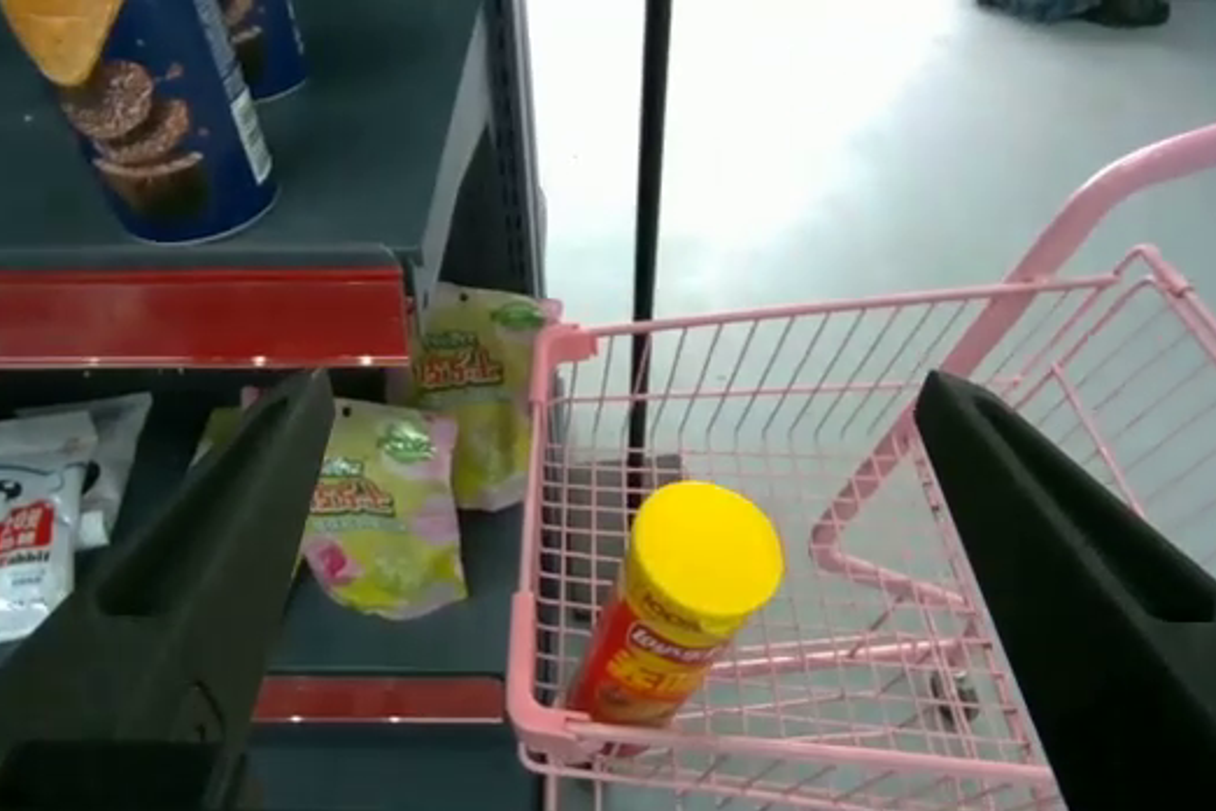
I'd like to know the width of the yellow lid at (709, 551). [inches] A grasp on the yellow lid at (709, 551) requires a jaw opening of about 2.7 inches.
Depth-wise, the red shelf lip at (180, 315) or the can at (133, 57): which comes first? Of the can at (133, 57) and the red shelf lip at (180, 315), the one nearer the lens is the can.
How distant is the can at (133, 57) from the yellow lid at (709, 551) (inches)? Going straight from the yellow lid at (709, 551) to the can at (133, 57) covers 11.4 inches.
